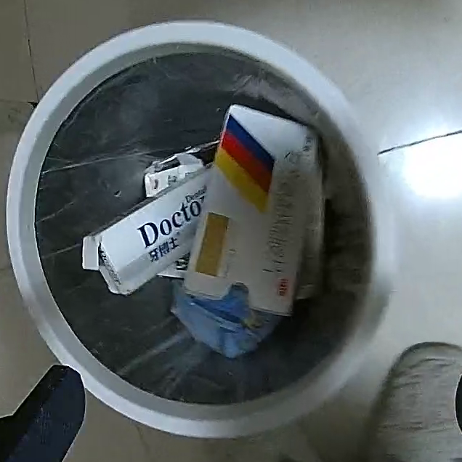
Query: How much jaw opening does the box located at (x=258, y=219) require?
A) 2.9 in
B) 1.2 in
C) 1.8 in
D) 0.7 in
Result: A)
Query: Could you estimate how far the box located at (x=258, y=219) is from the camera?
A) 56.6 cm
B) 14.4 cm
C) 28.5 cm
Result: C)
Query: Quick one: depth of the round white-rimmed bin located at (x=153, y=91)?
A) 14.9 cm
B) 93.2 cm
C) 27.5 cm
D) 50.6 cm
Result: C)
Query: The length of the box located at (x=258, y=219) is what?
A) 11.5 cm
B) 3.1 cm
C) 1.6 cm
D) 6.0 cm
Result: A)
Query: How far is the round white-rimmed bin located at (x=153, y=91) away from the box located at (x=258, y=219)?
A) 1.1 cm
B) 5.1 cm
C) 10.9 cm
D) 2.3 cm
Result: C)
